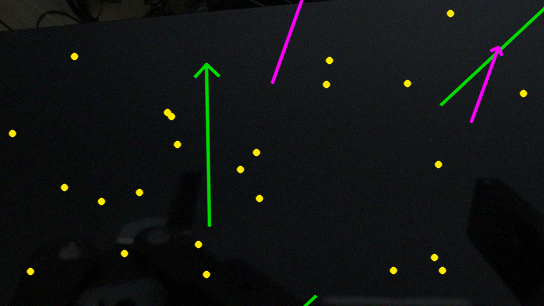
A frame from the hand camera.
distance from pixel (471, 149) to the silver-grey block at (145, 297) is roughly 54.9 cm
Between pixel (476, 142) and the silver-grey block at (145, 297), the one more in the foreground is the silver-grey block at (145, 297).
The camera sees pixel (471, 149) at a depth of 59.5 cm.
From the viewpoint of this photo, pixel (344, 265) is 62.6 cm away.
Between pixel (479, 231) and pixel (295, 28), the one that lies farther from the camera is pixel (295, 28).
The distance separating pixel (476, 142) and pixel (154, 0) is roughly 43.6 cm.
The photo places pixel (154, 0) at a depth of 63.7 cm.
